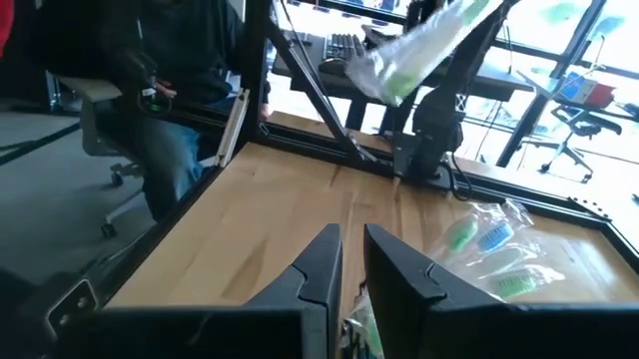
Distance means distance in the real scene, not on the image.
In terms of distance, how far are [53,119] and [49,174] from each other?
25.90 inches

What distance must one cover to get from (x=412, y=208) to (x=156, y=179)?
2.645 ft

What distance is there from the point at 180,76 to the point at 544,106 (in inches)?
93.28

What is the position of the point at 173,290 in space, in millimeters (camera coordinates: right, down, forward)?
(-166, 121, 346)

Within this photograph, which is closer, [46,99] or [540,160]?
[46,99]

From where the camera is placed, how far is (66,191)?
1532 millimetres

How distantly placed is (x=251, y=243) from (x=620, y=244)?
64.8 centimetres

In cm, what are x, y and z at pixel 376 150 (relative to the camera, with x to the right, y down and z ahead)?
(10.7, -6.2, 68.2)

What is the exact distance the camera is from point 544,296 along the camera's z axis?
0.450 metres

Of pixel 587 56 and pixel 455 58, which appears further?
pixel 587 56

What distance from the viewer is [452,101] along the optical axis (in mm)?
558

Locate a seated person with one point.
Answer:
(162, 123)

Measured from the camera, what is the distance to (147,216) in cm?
148.5

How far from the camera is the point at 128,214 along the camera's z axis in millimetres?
1479

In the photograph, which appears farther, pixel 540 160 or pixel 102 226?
pixel 540 160

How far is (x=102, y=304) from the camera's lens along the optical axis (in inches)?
12.40

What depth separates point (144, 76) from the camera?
616mm

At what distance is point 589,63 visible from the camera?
9.725ft
